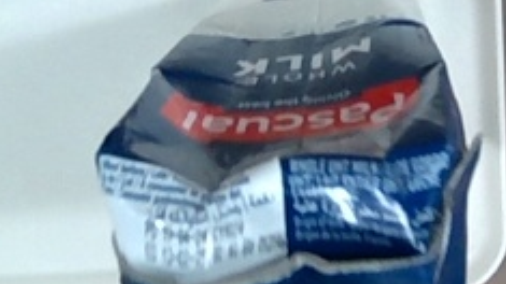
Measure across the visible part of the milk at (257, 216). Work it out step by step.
Real size: about 7.5 cm
Edges: (113, 235), (468, 189)
Size in the image = sqrt((468 - 113)^2 + (235 - 189)^2) = 358 px
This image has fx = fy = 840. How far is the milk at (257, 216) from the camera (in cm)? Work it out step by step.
Depth = focal length * real size / size in the image = 840 * 7.5 / 358 = 17.6 cm
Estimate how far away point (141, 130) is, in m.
0.196
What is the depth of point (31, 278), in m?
0.383
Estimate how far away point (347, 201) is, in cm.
16.6
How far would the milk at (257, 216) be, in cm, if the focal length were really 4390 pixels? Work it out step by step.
Depth = focal length * real size / size in the image = 4390 * 7.5 / 358 = 92.0 cm
